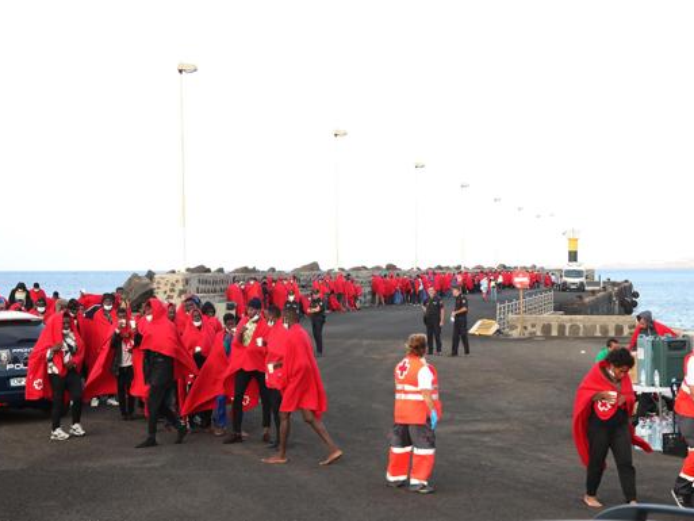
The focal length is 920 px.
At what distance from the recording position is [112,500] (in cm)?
902

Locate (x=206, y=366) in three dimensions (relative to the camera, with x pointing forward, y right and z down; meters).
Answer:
(12.63, -1.92, 1.44)

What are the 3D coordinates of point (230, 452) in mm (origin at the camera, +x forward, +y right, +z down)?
(11586, -1454, 2403)

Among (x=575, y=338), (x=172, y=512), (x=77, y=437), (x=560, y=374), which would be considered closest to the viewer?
(x=172, y=512)

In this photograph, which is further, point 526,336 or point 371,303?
point 371,303

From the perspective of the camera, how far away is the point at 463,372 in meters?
19.8

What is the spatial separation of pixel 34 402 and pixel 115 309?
1863 millimetres

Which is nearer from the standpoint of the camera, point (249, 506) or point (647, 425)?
point (249, 506)

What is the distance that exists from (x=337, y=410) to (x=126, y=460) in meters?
4.44

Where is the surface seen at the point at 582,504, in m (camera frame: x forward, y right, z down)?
(8.79, 2.25, 2.32)

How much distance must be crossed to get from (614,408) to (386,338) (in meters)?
19.8

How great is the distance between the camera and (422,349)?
9.33 meters

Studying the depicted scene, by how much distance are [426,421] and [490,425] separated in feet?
14.8

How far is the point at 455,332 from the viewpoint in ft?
76.0

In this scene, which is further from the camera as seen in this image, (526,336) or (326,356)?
(526,336)

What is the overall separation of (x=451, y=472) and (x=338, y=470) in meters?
1.26

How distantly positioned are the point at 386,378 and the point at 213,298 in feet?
48.7

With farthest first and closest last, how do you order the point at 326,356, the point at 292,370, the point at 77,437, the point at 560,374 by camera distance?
the point at 326,356, the point at 560,374, the point at 77,437, the point at 292,370

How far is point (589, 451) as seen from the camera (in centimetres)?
862

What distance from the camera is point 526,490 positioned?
9254 millimetres

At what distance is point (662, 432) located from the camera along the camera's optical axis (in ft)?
38.1

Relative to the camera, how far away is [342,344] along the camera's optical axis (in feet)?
87.7

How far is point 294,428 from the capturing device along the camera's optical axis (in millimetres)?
13506
